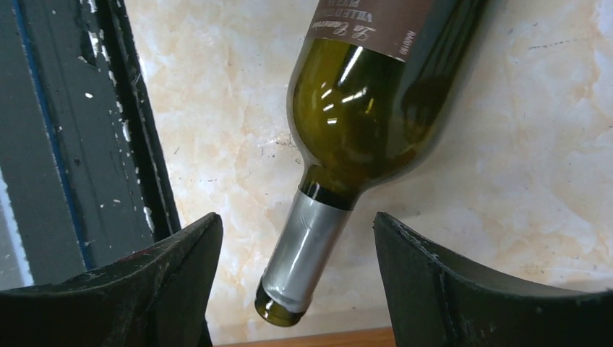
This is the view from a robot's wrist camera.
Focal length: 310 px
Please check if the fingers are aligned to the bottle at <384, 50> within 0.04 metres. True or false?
False.

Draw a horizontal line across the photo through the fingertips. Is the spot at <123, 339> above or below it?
Below.

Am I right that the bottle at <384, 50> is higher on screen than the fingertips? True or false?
True.

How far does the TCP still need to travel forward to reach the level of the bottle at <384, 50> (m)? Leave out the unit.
0.025

